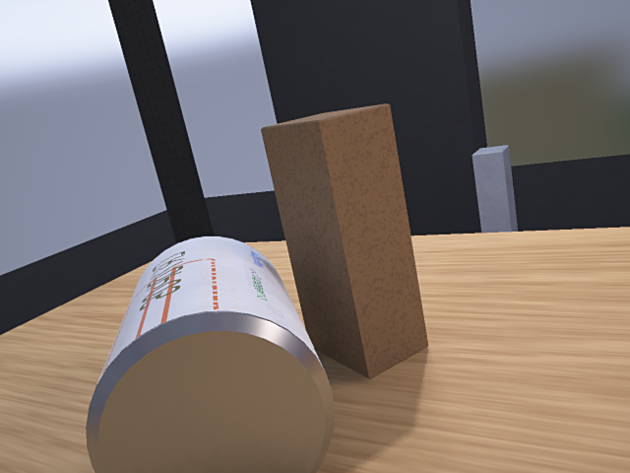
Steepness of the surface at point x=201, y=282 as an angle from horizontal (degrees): 5
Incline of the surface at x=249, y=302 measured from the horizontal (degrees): 32
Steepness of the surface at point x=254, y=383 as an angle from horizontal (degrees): 90
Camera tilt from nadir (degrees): 75
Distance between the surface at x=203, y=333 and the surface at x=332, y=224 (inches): 4
